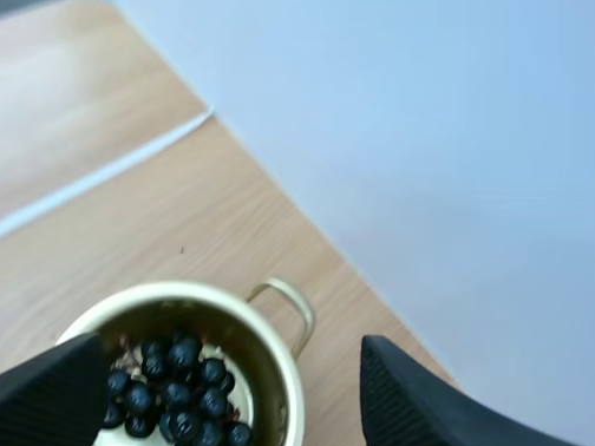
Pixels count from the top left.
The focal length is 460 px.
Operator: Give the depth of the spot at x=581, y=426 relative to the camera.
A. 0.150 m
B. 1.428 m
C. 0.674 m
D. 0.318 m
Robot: D.
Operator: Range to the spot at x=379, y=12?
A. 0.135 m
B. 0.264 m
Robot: B.
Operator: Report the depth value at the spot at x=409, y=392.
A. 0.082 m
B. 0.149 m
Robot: A.
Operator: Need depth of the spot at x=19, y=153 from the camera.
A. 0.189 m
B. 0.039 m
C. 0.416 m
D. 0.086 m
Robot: C.
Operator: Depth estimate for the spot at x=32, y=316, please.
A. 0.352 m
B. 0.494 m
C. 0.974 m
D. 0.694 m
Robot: A.
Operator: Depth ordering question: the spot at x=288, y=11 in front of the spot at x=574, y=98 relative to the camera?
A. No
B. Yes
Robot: A.
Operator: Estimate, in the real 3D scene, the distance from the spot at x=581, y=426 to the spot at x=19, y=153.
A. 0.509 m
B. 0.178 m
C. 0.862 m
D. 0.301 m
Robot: A.
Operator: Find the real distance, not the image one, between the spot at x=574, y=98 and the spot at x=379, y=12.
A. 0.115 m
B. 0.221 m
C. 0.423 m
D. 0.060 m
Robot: A.
